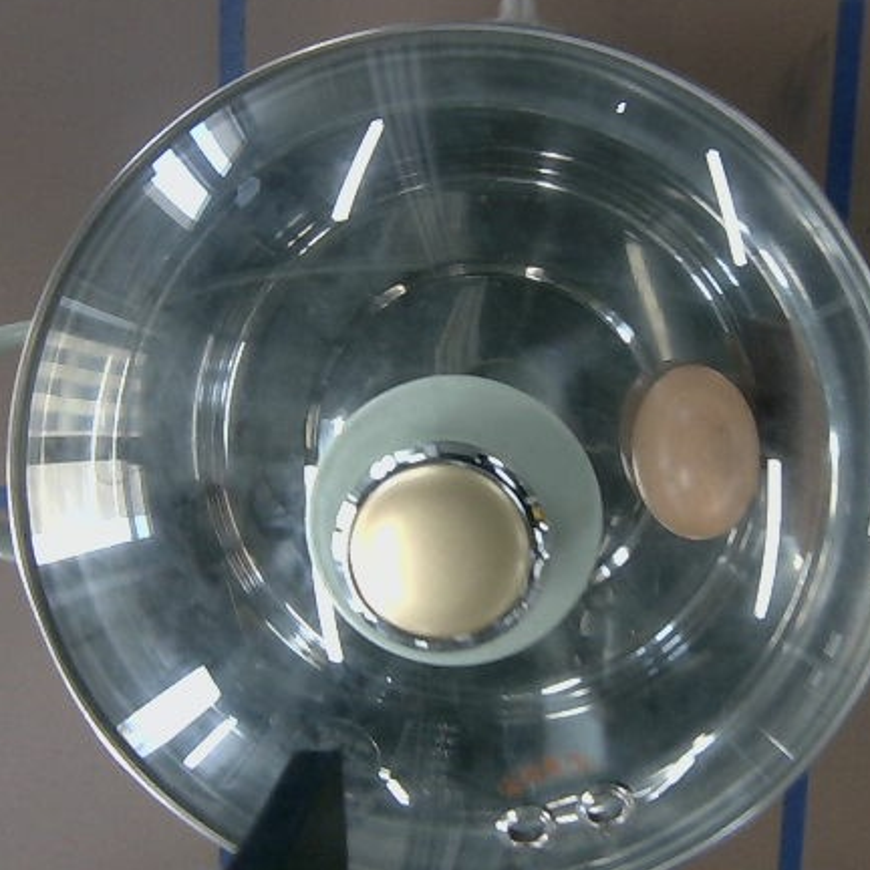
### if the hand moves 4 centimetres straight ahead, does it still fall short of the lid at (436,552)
nope

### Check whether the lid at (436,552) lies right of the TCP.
nope

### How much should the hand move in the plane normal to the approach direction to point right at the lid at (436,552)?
left by 3.4 centimetres / up by 3.1 centimetres

